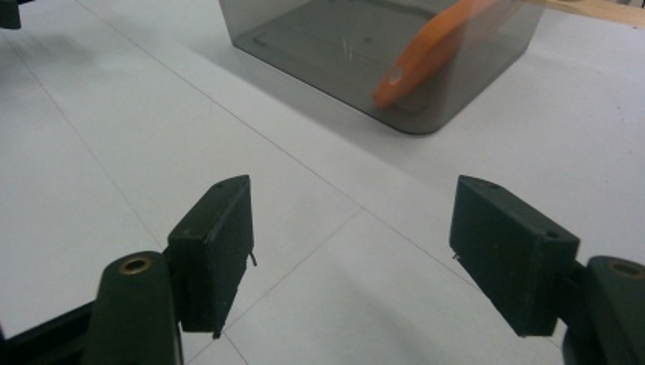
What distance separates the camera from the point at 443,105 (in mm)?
204

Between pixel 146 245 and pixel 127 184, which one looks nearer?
pixel 146 245

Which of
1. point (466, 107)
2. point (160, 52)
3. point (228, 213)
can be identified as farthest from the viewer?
point (160, 52)

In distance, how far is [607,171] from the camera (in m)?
0.188

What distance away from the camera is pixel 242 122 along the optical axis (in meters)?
0.241

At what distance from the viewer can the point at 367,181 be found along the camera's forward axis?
0.196 m

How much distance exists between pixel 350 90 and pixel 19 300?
23.4cm

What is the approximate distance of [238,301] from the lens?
156 mm

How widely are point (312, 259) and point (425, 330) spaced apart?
0.199 feet

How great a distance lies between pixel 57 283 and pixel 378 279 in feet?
0.539

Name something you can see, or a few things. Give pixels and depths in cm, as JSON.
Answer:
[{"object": "box", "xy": [320, 41], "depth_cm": 30.8}]

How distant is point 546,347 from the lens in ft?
0.437

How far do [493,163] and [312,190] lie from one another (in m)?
0.110

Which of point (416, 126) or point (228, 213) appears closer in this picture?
point (228, 213)

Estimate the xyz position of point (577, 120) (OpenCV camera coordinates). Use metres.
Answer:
(0.168, -0.040, 0.216)

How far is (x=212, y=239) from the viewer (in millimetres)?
69

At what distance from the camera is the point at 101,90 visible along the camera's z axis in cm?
28.6

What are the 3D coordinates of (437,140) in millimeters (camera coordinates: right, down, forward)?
(75, -27, 213)
